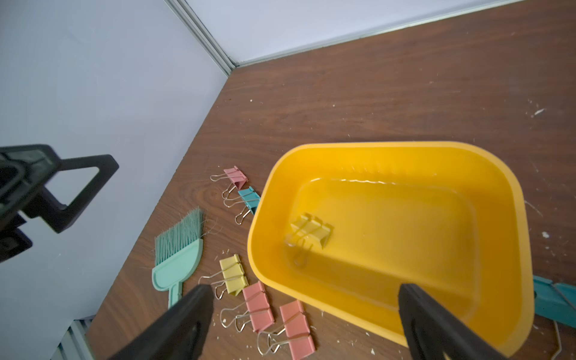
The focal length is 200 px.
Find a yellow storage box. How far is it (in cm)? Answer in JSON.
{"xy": [405, 224], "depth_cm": 24.1}
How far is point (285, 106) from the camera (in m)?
0.458
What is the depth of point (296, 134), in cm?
40.0
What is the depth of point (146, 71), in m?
0.500
